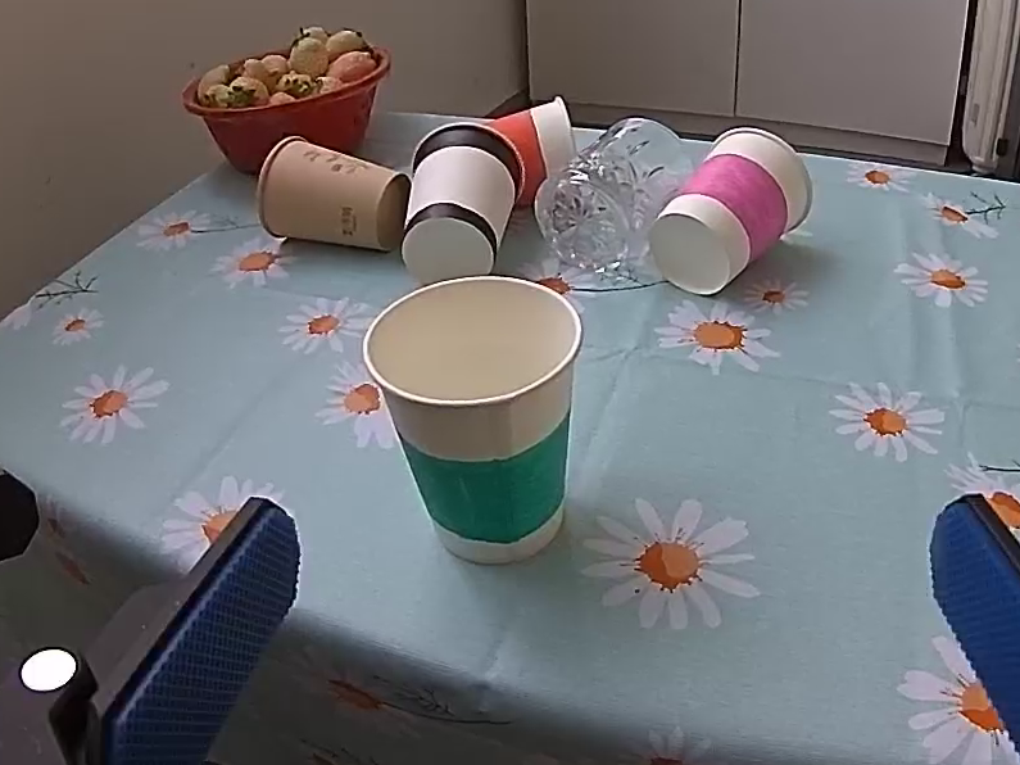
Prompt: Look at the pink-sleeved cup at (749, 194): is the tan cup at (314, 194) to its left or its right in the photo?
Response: Left.

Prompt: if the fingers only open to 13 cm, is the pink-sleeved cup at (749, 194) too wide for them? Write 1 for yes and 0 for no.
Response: 0

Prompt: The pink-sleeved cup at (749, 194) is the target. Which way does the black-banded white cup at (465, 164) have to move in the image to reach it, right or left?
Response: Right.

